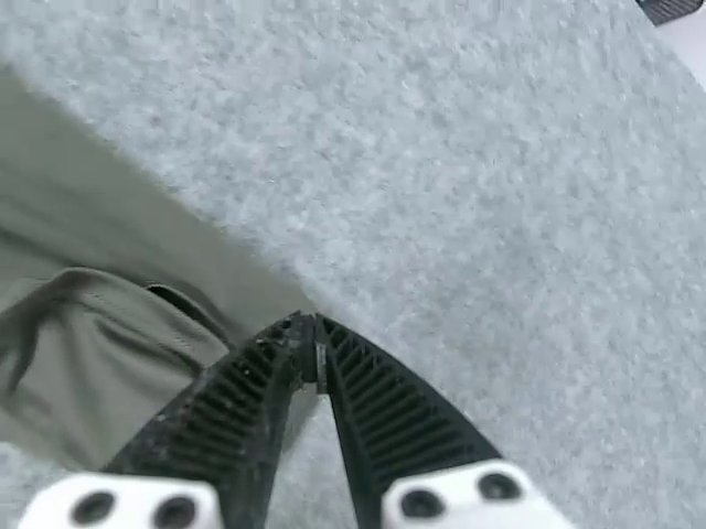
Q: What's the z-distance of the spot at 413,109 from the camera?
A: 27.0 cm
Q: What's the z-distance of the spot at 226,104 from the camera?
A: 23.7 cm
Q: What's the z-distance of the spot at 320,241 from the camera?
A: 25.5 cm
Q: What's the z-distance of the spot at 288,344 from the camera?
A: 11.9 cm
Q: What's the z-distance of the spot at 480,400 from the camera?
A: 29.5 cm
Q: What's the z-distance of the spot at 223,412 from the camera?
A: 9.5 cm
